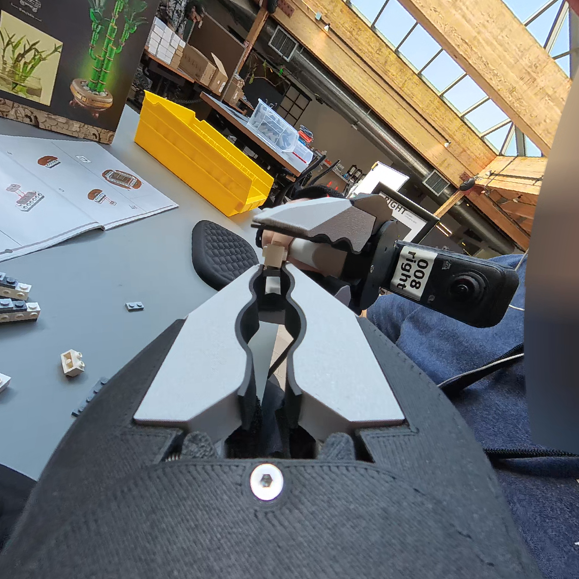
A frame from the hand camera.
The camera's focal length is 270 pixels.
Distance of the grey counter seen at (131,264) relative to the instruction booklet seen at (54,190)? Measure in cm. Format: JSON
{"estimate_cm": 12.0}
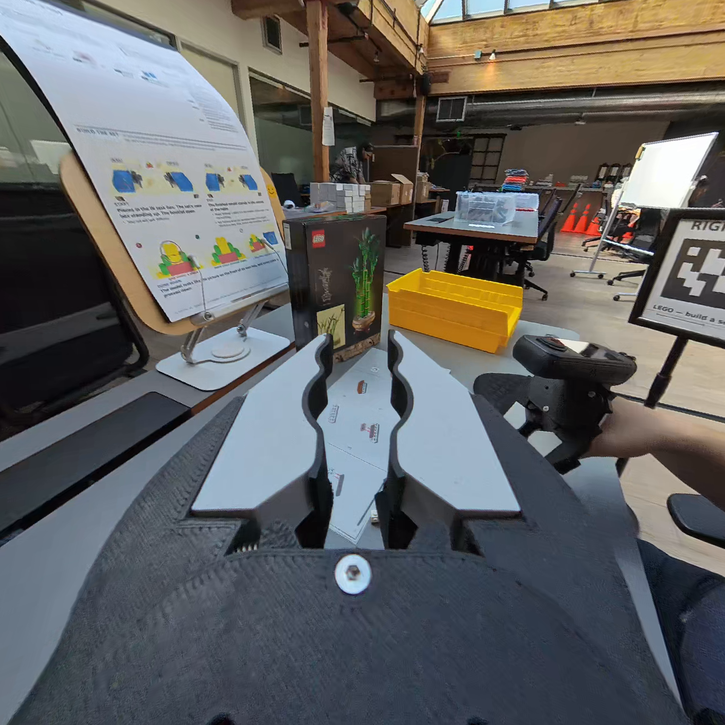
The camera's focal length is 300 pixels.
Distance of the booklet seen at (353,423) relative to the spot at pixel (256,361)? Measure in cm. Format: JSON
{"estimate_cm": 26.3}
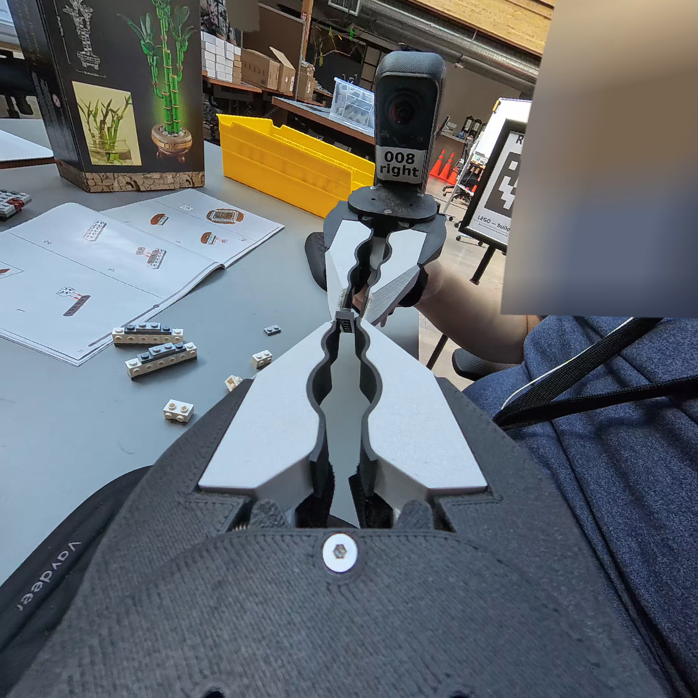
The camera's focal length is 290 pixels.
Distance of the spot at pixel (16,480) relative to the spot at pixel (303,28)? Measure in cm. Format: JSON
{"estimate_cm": 571.2}
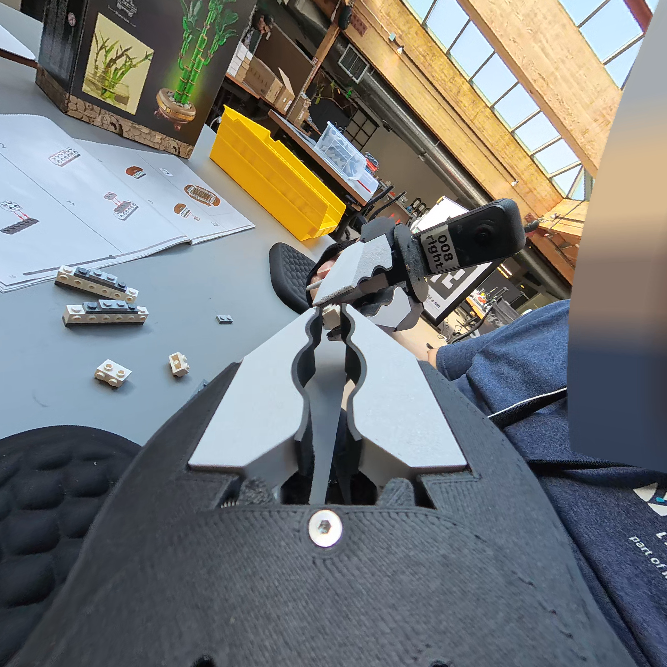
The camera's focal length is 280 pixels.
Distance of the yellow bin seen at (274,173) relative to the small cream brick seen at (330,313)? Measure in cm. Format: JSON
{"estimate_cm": 55.4}
